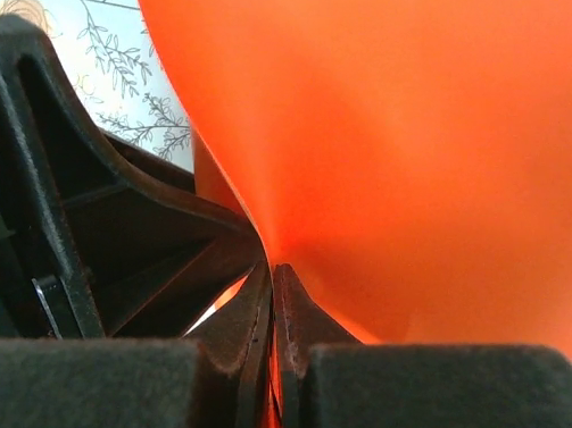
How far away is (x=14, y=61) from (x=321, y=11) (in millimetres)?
117

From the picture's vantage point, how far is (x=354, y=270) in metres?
0.169

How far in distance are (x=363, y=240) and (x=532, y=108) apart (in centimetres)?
7.3

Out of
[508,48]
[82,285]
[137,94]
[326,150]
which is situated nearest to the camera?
[82,285]

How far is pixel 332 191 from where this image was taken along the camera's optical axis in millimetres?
172

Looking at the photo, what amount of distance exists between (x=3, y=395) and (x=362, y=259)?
146 millimetres

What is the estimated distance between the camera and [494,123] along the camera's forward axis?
0.156m

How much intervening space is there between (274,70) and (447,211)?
0.281 feet

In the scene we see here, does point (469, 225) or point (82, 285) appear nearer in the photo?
point (82, 285)

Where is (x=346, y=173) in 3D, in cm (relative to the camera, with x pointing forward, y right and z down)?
(17.2, 2.3, -1.6)

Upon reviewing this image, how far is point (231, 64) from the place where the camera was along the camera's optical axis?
0.597 feet

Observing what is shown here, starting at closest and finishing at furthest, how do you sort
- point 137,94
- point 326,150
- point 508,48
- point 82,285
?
point 82,285 → point 508,48 → point 326,150 → point 137,94

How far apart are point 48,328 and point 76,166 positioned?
43 millimetres

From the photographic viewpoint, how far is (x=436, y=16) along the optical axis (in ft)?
0.506

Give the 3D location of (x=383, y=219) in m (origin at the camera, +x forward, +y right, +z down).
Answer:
(0.171, 0.037, 0.002)

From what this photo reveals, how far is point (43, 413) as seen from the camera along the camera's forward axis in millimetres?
31

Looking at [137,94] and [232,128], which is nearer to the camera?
[232,128]

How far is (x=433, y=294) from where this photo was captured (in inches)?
6.46

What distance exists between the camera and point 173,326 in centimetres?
14.8

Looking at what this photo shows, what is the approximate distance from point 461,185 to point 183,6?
0.133 meters

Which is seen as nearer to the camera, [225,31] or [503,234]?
[503,234]

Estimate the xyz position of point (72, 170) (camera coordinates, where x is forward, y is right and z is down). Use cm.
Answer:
(9.7, -4.7, -0.9)

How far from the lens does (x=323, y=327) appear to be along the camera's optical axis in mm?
90
